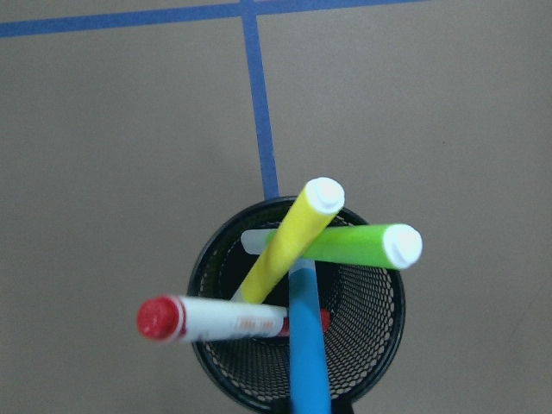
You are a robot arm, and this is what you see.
Question: I'd like the distance from the camera to the spot at (x=354, y=122). Use centimeters. Just the number.
Answer: 27

Question: Give me the range from the camera to the spot at (x=531, y=285). Use centimeters. Just the number.
Answer: 27

Question: How far does the spot at (x=476, y=266) lie from the point of view of this shot, in centimeters? Just the number.
Answer: 27

Question: How far off is the spot at (x=257, y=47) from whoever took this picture, in centimeters? Just the number.
Answer: 27

Question: What distance is the spot at (x=503, y=329) from the camera at, in centimeters? Just the number.
Answer: 27

Question: Would the spot at (x=139, y=76) be more than 64 cm from the camera in this shot? Write 1 for yes and 0 for no.
Answer: 0

Question: Estimate the distance between the camera and the spot at (x=72, y=111). Use centimeters. Just the number.
Answer: 26

Question: Tell me how far it is between the spot at (x=354, y=122) and the spot at (x=257, y=47). Use centimeters. Just the number.
Answer: 8

